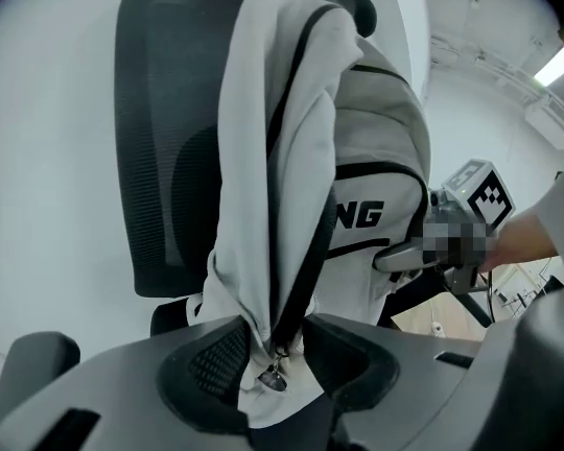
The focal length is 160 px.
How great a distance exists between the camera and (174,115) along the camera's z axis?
144mm

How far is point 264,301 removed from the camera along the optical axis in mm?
81

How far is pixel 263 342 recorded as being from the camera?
0.270 feet

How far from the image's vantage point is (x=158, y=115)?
5.39 inches

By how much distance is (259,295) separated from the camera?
8.1 cm

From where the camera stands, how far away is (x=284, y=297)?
0.08 metres

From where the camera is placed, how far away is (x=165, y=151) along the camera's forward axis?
0.494 feet
